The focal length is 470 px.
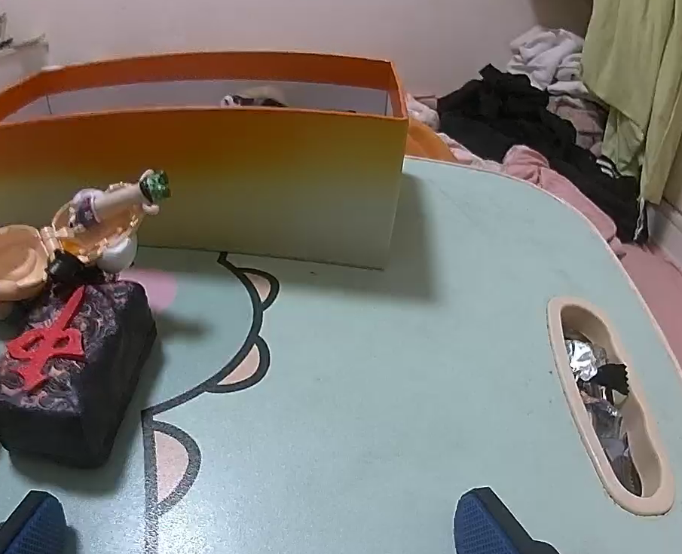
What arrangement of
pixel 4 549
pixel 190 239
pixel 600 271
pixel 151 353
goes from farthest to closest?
1. pixel 600 271
2. pixel 190 239
3. pixel 151 353
4. pixel 4 549

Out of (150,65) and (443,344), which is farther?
(150,65)

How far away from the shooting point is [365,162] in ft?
0.548

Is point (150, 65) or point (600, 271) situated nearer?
point (600, 271)

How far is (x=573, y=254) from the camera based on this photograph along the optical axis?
0.236 m

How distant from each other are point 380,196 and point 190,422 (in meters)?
0.107

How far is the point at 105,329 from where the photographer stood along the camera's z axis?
0.385 feet

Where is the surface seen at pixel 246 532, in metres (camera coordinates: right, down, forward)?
(-0.022, 0.063, 0.101)

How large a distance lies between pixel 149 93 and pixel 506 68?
1.361 meters

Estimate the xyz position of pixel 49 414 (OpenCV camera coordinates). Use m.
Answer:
(-0.071, 0.032, 0.094)

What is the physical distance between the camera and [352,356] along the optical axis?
0.156 meters

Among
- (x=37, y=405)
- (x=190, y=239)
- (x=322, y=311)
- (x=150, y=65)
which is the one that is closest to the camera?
(x=37, y=405)

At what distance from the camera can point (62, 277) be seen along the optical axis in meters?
0.127

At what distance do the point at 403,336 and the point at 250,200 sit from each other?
79mm

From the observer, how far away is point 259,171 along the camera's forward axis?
0.563 ft

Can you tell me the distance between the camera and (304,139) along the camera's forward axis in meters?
0.163

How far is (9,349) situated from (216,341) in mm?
71

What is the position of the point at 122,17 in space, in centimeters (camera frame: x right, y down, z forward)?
(-66.1, -90.4, 125.4)

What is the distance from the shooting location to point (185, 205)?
18.3cm

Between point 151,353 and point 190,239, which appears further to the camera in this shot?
point 190,239

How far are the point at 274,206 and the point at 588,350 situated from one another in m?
0.142

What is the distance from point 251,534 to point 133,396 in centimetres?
6.0

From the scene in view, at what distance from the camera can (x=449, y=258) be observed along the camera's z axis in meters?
0.213
